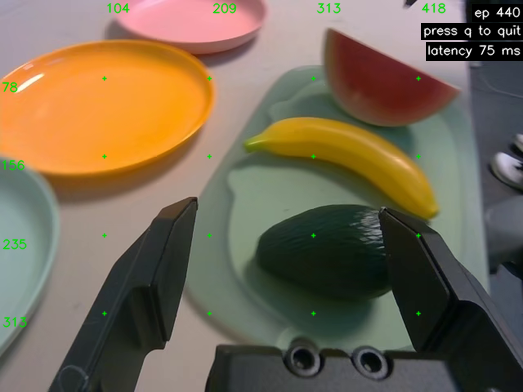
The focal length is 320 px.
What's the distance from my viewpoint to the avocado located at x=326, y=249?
17.1 cm.
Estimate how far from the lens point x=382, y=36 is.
44.3 cm.
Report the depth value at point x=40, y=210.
22.3 cm.
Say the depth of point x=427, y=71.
39.0 cm.
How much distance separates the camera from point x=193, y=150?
29.3 cm.
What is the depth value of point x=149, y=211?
25.0 cm.
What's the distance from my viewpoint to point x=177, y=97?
32.6 cm.
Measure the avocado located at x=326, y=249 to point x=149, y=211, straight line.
14.5 cm.
